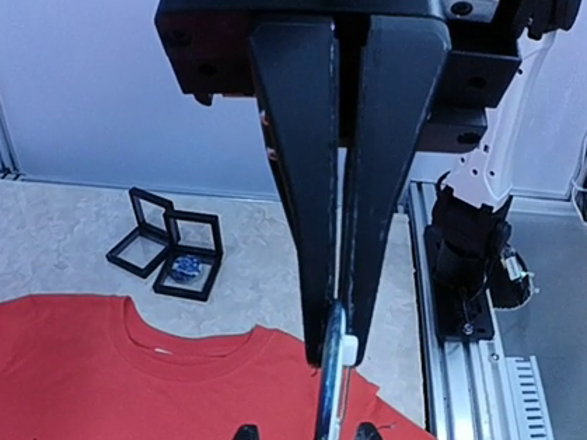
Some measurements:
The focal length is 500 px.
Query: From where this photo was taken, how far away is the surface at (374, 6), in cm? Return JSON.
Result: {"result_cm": 10.4}
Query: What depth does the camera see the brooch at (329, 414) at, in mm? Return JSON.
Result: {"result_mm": 88}
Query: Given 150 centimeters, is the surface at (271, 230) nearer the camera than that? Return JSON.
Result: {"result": true}
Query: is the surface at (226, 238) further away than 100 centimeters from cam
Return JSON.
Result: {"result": false}
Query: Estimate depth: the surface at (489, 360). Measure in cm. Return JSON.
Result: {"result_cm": 51.4}
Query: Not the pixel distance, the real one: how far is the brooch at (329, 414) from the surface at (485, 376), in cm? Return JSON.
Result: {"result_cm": 47.6}
